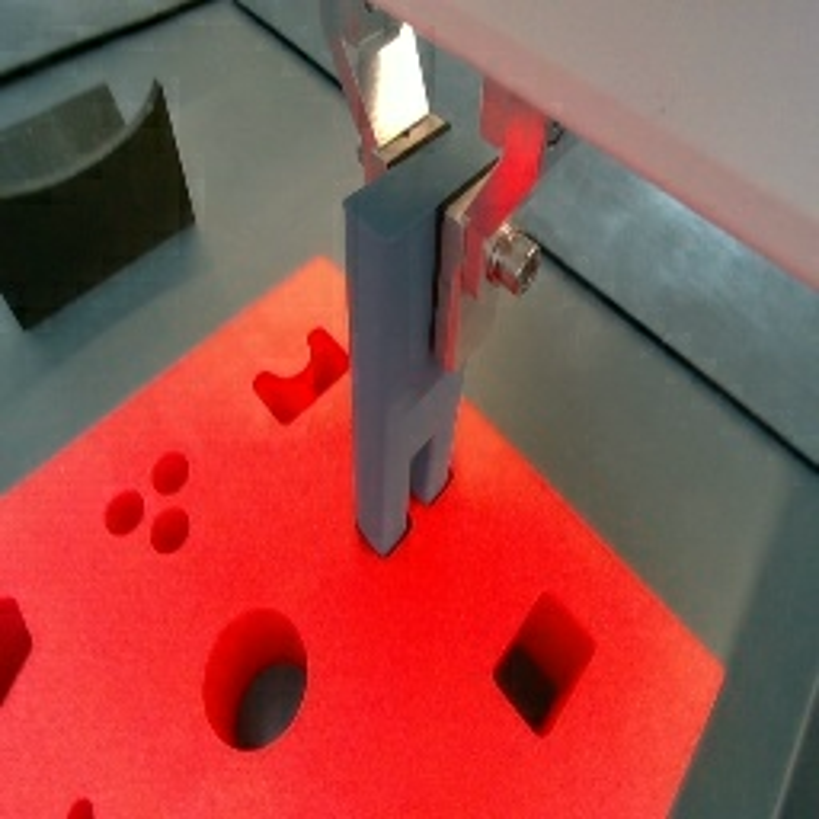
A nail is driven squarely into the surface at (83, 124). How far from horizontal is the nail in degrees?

40°

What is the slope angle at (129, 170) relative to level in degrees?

89°

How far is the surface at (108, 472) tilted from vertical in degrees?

90°

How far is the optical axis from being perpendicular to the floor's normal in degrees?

52°

